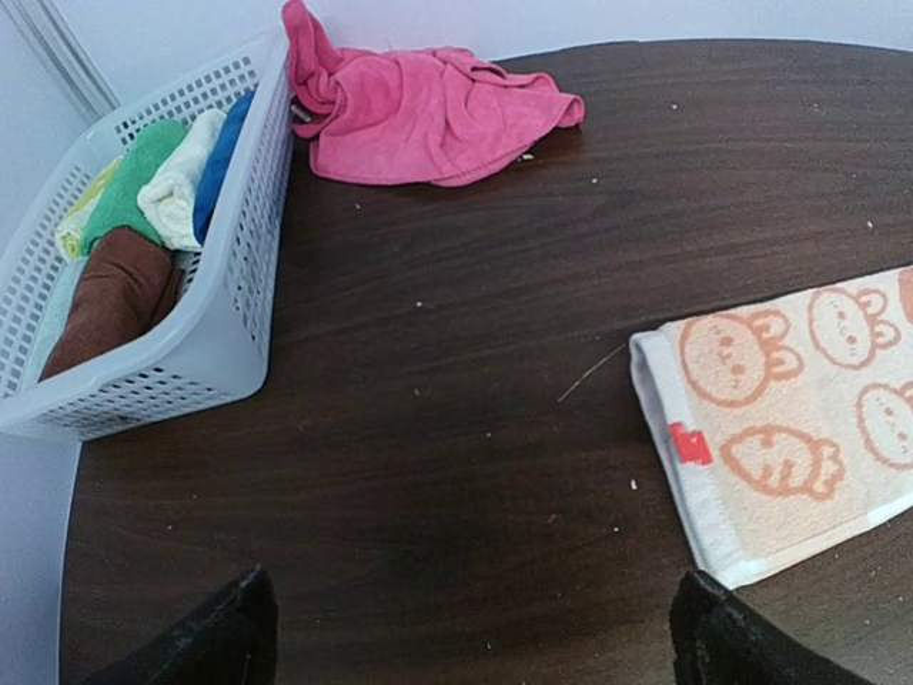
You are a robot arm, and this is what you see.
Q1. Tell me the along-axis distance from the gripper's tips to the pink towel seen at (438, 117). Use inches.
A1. 12.3

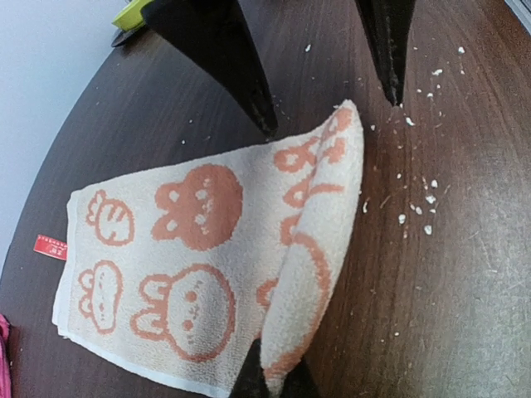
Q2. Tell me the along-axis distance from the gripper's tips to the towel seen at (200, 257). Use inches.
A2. 2.2

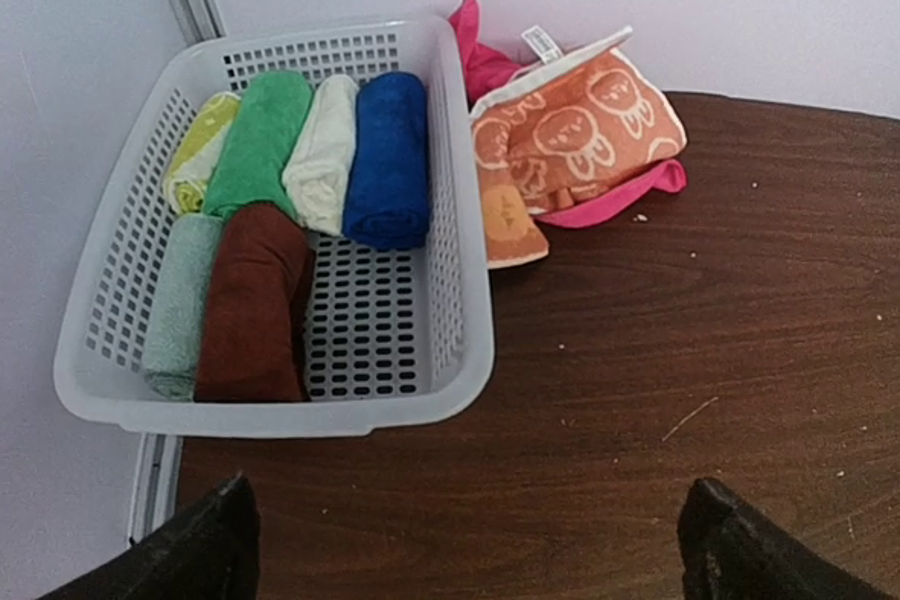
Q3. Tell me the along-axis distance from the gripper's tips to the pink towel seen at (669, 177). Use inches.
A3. 14.0

